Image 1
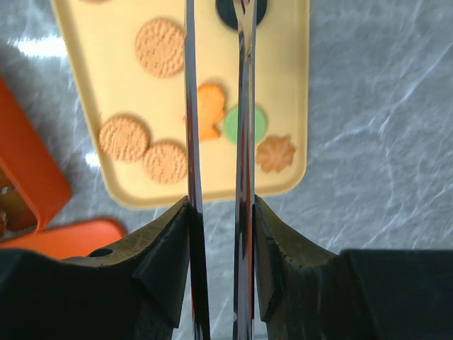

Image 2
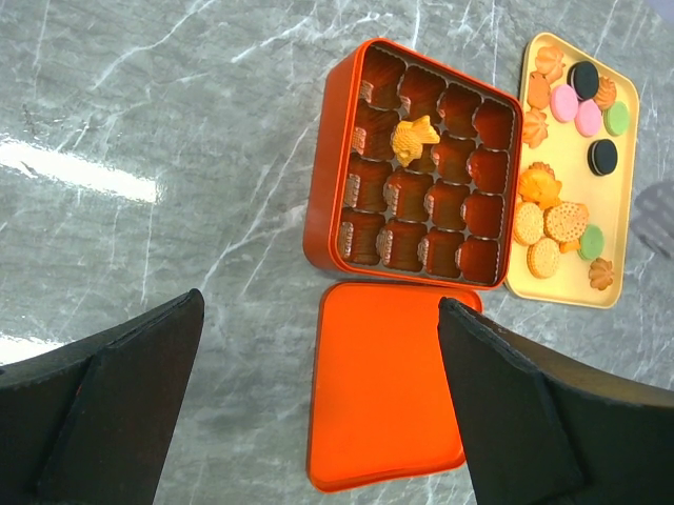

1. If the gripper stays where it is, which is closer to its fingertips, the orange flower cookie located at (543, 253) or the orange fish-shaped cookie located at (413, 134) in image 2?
orange fish-shaped cookie
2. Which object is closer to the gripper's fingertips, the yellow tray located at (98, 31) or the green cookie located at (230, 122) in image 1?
green cookie
